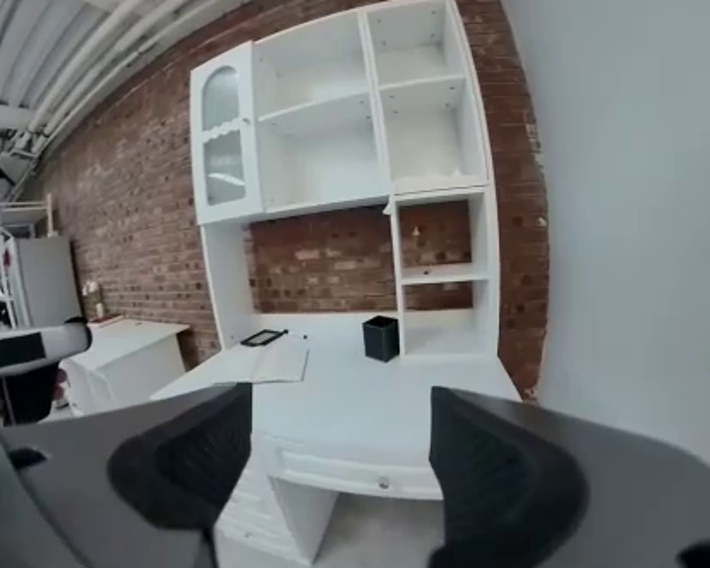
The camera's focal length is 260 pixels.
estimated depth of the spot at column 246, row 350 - 97.5 centimeters
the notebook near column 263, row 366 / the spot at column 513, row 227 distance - 106.8 centimeters
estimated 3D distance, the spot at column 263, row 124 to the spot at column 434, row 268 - 78.4 centimeters
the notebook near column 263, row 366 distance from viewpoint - 84.3 centimeters
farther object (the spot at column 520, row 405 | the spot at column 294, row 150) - the spot at column 294, row 150
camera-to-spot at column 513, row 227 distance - 93.4 centimeters
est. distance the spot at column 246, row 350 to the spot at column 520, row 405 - 105.0 centimeters
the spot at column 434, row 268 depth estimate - 87.8 centimeters
